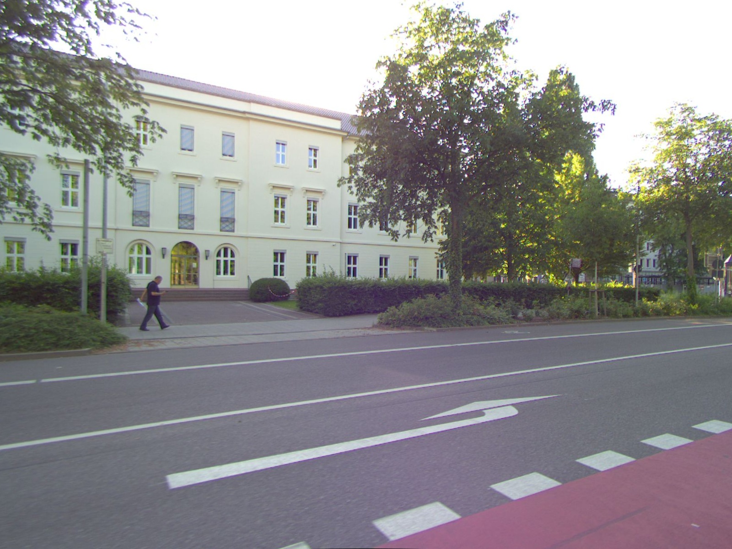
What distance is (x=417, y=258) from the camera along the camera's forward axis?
40763 mm

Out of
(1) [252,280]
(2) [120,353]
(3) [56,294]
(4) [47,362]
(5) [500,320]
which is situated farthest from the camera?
(1) [252,280]

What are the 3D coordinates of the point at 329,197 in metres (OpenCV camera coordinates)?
(-2.92, -5.96, 36.36)

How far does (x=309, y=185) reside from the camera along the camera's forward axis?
116 feet

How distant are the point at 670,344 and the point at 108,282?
16.9 meters

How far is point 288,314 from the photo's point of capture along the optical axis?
770 inches

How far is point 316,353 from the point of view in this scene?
369 inches

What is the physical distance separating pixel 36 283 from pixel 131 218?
54.2ft

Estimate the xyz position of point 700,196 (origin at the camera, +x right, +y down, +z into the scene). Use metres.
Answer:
(17.05, -3.81, 22.87)

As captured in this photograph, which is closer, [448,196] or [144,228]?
[448,196]

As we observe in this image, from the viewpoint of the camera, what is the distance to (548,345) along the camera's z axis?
1056 cm

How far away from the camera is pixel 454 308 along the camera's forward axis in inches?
641

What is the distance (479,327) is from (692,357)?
21.5ft

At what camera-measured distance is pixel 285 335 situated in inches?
503

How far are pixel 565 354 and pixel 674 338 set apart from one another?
504cm

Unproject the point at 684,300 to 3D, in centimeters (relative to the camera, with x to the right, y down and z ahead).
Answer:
(1783, 142, 2512)

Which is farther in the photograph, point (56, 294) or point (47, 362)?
point (56, 294)

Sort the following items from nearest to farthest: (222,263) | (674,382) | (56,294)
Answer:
(674,382), (56,294), (222,263)

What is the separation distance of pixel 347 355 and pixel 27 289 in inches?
455

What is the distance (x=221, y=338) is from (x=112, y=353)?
3.07m

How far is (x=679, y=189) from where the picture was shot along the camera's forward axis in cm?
2470

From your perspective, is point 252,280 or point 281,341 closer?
point 281,341

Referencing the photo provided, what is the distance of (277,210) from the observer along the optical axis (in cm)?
3445
